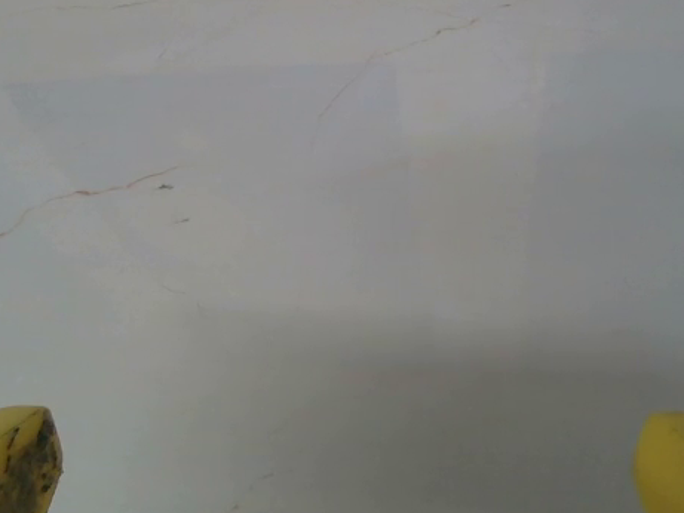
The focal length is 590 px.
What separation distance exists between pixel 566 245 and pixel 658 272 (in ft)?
0.096

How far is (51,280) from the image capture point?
9.18 inches

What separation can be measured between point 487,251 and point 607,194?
0.050 meters

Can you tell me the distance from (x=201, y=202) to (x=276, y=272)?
0.054 metres

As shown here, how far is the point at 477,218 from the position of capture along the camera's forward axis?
0.701 ft

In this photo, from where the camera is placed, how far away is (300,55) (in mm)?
296

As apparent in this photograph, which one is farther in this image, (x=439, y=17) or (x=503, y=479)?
(x=439, y=17)

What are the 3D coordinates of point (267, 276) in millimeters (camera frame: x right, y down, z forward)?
(-27, 7, 215)

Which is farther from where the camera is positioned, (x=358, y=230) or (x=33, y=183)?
(x=33, y=183)

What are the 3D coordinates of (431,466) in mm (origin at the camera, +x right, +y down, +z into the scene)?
(25, 58, 165)

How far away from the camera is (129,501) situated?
174 mm

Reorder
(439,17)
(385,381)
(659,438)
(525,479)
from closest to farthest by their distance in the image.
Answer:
1. (659,438)
2. (525,479)
3. (385,381)
4. (439,17)

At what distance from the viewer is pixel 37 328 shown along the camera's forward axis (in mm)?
220

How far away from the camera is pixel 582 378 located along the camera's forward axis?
0.563 feet

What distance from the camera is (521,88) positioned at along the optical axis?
251mm

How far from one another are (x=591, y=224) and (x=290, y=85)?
156mm

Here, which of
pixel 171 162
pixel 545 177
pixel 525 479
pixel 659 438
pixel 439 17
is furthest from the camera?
pixel 439 17

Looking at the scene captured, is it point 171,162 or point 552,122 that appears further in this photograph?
point 171,162

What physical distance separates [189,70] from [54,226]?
4.37 inches

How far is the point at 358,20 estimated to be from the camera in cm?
30.7

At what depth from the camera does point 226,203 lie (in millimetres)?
242

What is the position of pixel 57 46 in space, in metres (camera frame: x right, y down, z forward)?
(-0.176, -0.130, 0.350)

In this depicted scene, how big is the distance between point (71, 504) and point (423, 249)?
13.9 centimetres
